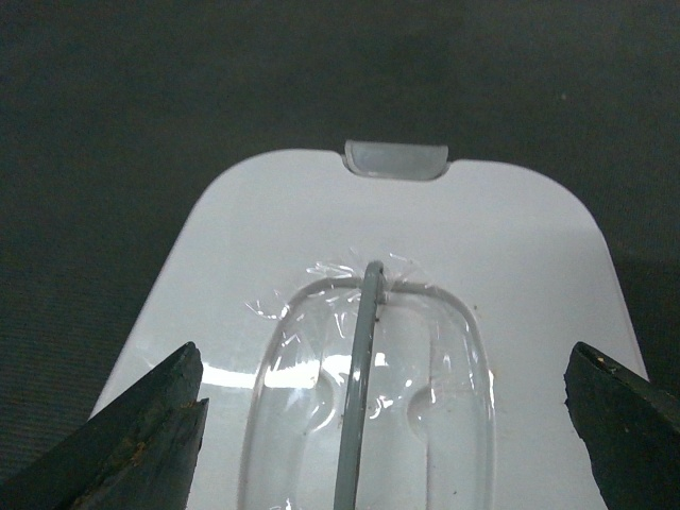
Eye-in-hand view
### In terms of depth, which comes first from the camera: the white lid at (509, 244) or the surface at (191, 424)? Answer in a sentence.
Between the surface at (191, 424) and the white lid at (509, 244), the nearer to the camera turns out to be the surface at (191, 424).

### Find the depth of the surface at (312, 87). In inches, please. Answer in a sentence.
The camera is separated from the surface at (312, 87) by 14.2 in.

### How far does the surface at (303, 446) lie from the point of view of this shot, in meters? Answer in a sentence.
In camera coordinates, the surface at (303, 446) has a depth of 0.156 m.

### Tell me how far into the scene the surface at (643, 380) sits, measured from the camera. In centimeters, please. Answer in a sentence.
The surface at (643, 380) appears at a camera distance of 8.3 cm.

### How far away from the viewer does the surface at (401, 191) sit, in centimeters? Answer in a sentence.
The estimated depth of the surface at (401, 191) from the camera is 20.8 cm.

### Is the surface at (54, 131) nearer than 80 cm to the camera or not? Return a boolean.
True

